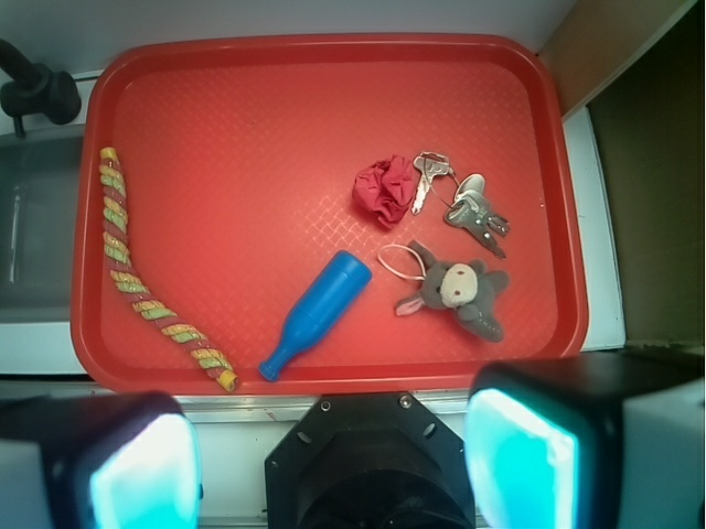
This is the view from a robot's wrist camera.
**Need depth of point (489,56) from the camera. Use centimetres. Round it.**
~31 cm.

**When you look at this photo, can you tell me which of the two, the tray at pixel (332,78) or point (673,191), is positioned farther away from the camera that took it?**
The tray at pixel (332,78).

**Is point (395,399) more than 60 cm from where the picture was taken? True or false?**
False.

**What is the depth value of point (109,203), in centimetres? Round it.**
~28 cm.

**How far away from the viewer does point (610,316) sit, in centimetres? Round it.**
~29 cm.

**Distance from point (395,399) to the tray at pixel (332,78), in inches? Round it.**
~10 in.

